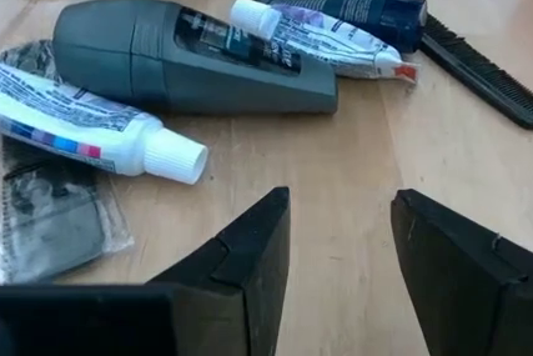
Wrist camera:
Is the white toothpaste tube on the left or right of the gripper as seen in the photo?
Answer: Left
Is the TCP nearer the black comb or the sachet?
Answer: The sachet
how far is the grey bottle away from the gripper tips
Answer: 3.1 inches
